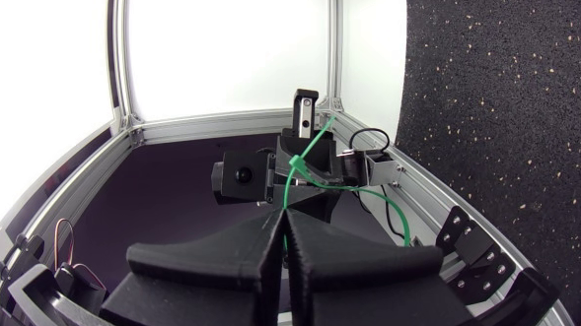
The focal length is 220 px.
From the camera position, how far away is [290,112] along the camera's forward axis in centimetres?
75.8

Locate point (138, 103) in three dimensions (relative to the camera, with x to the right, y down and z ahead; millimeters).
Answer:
(-548, -209, 655)

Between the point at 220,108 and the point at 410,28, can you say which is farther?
the point at 220,108

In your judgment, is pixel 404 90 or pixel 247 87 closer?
pixel 404 90

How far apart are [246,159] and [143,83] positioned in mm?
690

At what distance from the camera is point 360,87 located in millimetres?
620

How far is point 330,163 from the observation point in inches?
6.81

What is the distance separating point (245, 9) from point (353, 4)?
35.0 cm

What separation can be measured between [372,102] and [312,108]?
444mm

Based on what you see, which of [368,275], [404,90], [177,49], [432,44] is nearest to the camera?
[368,275]

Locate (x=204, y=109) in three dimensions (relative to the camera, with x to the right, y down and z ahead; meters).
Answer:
(-0.300, -0.185, 0.730)

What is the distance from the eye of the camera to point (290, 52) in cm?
70.2

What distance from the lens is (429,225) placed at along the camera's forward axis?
352 millimetres

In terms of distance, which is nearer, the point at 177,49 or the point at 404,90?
the point at 404,90

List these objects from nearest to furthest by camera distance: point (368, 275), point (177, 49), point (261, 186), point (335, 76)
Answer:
1. point (368, 275)
2. point (261, 186)
3. point (177, 49)
4. point (335, 76)

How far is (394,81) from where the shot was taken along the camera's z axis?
1.505ft

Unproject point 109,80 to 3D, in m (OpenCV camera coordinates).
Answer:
(-0.599, -0.268, 0.526)

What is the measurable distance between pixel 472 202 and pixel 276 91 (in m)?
0.674

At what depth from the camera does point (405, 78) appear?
0.402 m

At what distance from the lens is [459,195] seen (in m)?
0.302

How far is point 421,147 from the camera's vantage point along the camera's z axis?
1.284ft

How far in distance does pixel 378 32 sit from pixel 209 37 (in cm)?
52.0

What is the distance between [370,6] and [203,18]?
1.697 feet
